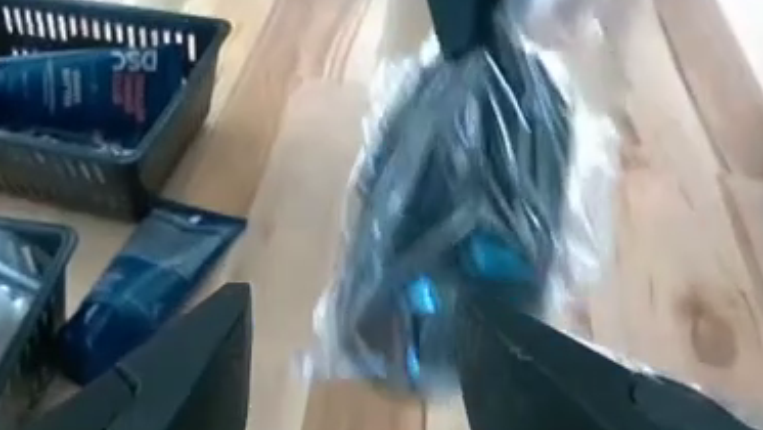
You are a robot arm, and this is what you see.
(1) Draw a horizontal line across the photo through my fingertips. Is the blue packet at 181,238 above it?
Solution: yep
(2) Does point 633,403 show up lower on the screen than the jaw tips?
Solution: yep
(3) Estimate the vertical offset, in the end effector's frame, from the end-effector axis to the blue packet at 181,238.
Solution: 2.1 inches down
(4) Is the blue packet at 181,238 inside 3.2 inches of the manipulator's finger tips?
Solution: nope
